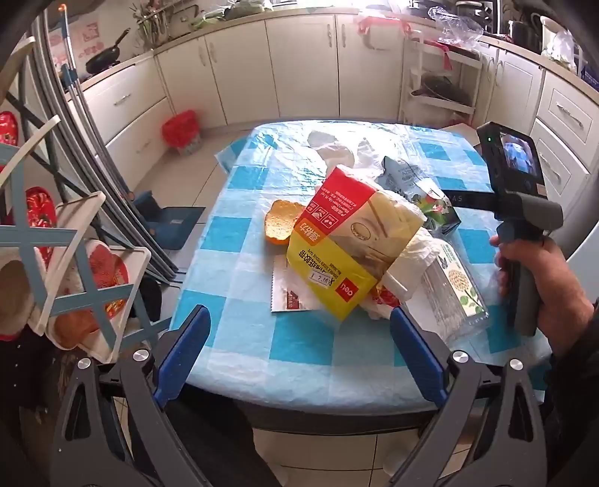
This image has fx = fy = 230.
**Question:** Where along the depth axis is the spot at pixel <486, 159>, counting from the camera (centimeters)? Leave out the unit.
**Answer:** 16.3

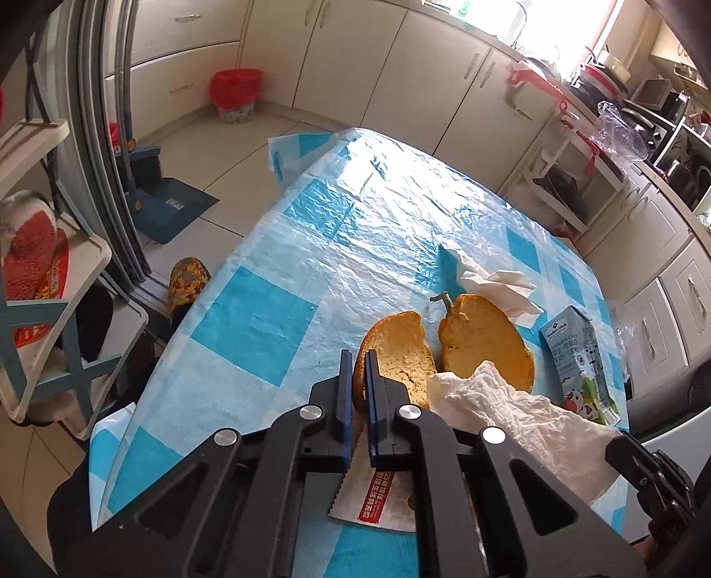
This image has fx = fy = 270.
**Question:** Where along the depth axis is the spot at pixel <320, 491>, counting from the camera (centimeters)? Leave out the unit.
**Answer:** 10.5

